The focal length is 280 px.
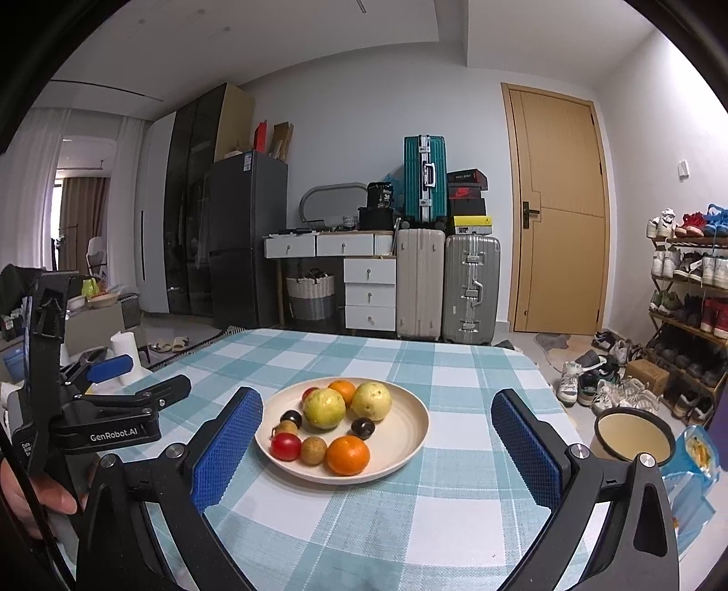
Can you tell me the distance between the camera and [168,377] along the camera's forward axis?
398 mm

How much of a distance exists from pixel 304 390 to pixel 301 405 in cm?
2.3

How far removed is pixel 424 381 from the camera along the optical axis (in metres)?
0.435

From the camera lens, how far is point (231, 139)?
198.5 centimetres

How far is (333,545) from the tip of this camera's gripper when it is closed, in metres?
0.146

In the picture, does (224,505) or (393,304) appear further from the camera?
(393,304)

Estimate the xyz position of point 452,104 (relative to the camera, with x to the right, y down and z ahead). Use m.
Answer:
(0.630, -1.749, 1.771)

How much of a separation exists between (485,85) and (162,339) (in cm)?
345.2

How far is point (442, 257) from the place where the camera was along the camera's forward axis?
165.3cm

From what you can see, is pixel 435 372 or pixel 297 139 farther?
pixel 297 139

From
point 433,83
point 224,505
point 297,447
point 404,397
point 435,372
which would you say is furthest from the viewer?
point 433,83

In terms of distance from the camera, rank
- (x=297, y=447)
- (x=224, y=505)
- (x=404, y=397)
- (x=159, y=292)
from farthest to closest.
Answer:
(x=159, y=292) → (x=404, y=397) → (x=297, y=447) → (x=224, y=505)

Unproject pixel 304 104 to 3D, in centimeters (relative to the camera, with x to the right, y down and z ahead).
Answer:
(-69.1, -199.4, 203.2)

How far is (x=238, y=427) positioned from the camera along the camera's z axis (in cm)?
8.5

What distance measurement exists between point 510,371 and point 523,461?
42.6 cm

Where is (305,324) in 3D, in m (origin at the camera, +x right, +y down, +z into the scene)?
(-0.512, 0.067, 1.949)

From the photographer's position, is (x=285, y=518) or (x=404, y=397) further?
(x=404, y=397)

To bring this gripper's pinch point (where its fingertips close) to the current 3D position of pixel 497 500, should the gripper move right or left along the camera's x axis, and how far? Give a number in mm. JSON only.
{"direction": "right", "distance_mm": 108}

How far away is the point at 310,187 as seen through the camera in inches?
86.97

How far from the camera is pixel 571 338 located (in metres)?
1.881

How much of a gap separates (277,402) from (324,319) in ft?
5.420

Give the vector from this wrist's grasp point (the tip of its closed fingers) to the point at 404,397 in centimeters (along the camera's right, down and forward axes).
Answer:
(3.4, 7.0, 21.8)

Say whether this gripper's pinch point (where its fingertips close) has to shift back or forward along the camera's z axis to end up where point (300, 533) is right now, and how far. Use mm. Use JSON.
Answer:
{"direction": "forward", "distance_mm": 36}

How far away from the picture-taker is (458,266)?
5.333 feet

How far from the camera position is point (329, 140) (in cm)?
207.2

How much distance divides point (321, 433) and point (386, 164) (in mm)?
2202

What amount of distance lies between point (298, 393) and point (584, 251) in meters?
2.418
